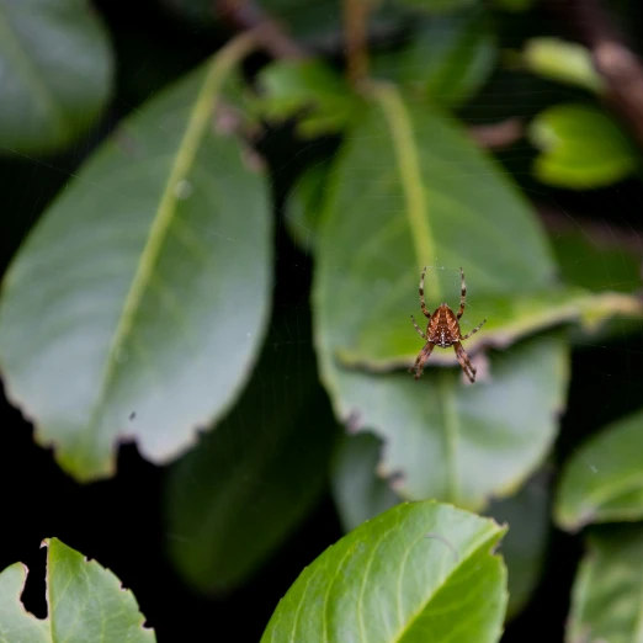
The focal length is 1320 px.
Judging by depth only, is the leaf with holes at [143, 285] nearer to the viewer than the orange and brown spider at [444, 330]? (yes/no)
yes
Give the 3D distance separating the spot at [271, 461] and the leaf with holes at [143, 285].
6.8 centimetres
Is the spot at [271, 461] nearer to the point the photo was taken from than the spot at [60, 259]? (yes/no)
no
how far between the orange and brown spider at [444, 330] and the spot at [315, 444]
4.5 centimetres
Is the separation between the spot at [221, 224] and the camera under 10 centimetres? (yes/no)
no
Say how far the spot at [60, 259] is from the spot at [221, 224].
3.6 centimetres
